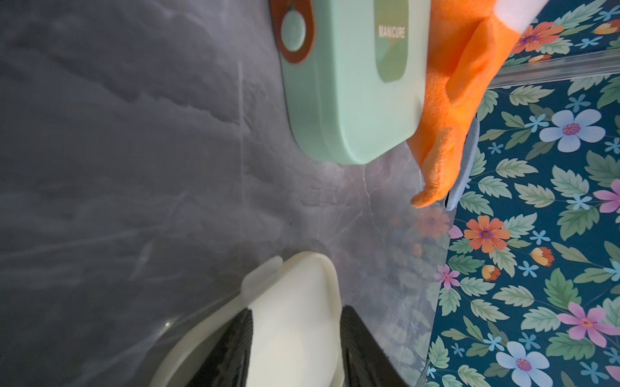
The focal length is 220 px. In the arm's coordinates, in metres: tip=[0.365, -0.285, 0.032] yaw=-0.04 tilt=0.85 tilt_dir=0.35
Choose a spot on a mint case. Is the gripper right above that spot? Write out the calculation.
Mint case: at (349, 100)
Going straight down, the gripper lands at: (273, 297)
Error right in the picture ≈ 0.019 m
Error up in the picture ≈ 0.086 m
Picture right, in the arm's axes = (cos(yaw), sin(yaw)) = (cos(-0.04), sin(-0.04)) = (0.999, -0.040)
Picture up, in the arm's axes = (-sin(yaw), cos(yaw)) = (0.040, 0.999)
Move = error right × picture right + error up × picture up = 0.019 × (0.999, -0.040) + 0.086 × (0.040, 0.999) = (0.022, 0.085) m
New position = tip + move = (0.365, -0.285) + (0.022, 0.085) = (0.387, -0.200) m
Length of the move = √(0.022² + 0.085²) = 0.088 m
Lined up (within 0.02 m)? 0.088 ≥ 0.02, so no
